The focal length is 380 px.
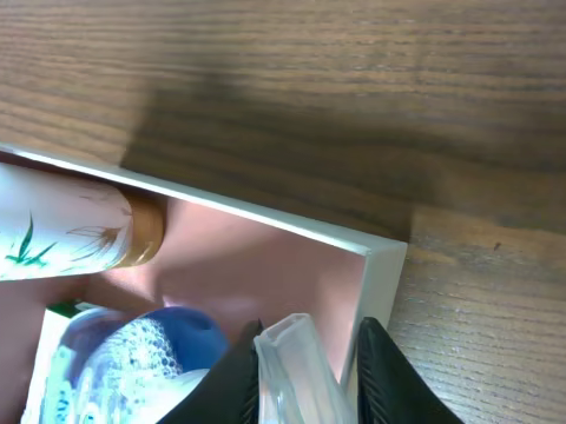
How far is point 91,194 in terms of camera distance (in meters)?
0.192

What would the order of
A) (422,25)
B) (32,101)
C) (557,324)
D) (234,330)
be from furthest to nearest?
1. (32,101)
2. (234,330)
3. (422,25)
4. (557,324)

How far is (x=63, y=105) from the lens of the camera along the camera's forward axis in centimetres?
28.1

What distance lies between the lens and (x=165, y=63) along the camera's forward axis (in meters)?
0.247

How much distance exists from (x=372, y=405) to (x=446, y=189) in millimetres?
127

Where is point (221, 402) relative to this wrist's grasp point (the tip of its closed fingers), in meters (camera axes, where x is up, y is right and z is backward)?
(0.005, -0.016, 0.035)

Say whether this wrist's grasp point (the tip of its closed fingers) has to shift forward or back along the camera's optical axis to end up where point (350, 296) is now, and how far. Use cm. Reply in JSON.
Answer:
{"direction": "forward", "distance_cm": 9.3}

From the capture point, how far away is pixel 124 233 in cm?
20.6

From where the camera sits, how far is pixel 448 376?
0.168m

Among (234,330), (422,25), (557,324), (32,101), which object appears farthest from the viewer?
(32,101)

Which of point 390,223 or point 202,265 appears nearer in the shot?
point 390,223

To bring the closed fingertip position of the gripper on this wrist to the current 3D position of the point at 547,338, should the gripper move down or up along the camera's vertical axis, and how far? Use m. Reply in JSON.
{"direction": "down", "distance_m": 0.019}

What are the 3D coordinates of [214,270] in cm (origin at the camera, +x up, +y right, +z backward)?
(-3.3, -3.8, -21.9)

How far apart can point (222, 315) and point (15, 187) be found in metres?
0.114

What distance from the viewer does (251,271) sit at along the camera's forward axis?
209mm

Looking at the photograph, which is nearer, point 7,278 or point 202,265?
point 7,278

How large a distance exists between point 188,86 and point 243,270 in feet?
0.387

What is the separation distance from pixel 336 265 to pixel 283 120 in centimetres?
8.4

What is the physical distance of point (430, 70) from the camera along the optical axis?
7.10 inches

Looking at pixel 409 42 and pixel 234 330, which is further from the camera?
pixel 234 330

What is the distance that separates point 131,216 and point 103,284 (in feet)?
0.209

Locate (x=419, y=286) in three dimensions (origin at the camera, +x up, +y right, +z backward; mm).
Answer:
(-35, 64, -176)

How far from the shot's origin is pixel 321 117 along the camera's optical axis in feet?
0.661

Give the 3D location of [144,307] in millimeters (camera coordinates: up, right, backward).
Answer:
(-58, -82, -235)

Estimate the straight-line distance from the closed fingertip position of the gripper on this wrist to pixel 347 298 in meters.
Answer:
0.097

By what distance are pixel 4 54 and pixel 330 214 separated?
0.296 metres

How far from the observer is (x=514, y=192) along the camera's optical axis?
0.532 ft
